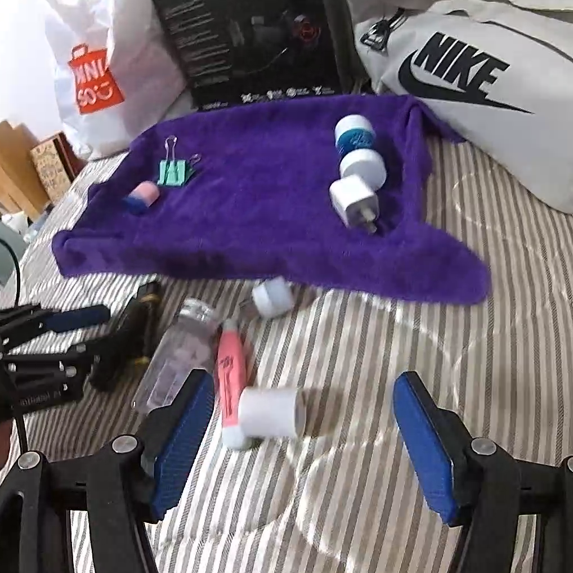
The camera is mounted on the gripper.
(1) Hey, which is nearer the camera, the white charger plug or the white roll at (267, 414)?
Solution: the white roll
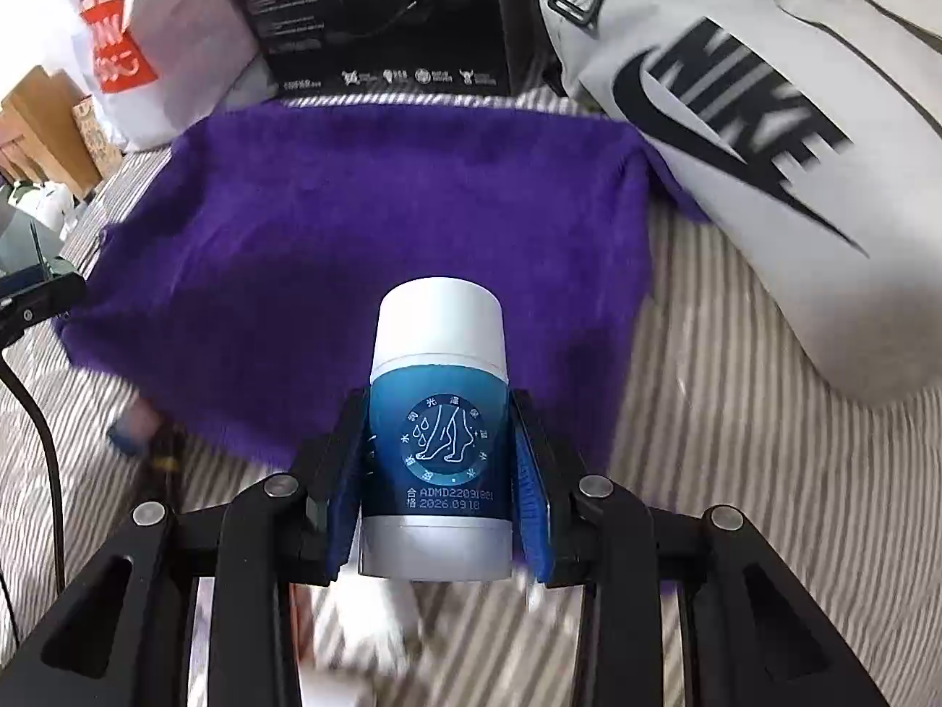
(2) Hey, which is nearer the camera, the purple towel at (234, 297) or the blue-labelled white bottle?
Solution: the blue-labelled white bottle
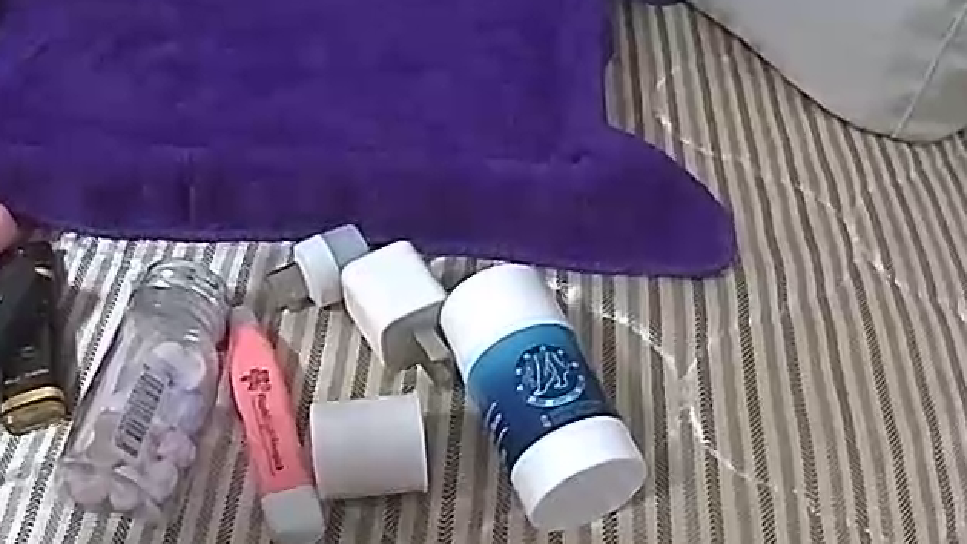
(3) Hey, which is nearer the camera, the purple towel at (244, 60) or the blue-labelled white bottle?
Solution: the blue-labelled white bottle
